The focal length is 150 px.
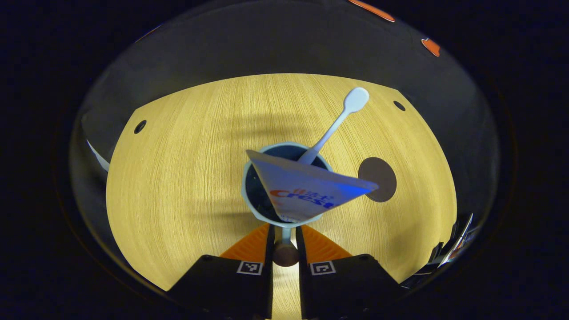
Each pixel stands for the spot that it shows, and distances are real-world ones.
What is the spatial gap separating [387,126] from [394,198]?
218 mm

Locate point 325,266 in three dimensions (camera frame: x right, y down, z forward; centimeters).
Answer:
(2.5, 7.2, 6.2)

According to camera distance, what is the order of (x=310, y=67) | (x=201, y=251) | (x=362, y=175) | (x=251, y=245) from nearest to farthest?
(x=251, y=245) < (x=201, y=251) < (x=362, y=175) < (x=310, y=67)

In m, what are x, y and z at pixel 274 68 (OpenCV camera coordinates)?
(-0.026, -0.291, 0.308)

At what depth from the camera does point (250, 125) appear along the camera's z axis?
0.868 ft

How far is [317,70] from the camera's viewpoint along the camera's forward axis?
32.8 cm

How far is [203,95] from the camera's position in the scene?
0.979ft

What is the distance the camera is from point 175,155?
0.224m

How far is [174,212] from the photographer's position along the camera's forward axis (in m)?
0.178

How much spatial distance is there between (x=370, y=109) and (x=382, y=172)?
20.9 cm

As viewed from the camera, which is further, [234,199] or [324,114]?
[324,114]

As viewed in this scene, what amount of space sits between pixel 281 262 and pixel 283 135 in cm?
22.7

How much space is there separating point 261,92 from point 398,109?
463mm

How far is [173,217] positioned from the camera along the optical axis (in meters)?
0.174

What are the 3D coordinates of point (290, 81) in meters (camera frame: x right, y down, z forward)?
(0.017, -0.254, 0.332)

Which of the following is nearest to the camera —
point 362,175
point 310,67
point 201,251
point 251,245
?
point 251,245

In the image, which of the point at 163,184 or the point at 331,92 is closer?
the point at 163,184

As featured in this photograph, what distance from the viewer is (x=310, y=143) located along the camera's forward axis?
0.255 metres

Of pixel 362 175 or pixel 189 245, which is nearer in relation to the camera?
pixel 189 245

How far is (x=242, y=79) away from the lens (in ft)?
1.067

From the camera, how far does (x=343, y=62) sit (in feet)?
0.931

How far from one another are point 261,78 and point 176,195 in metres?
0.384

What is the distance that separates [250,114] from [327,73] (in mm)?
286
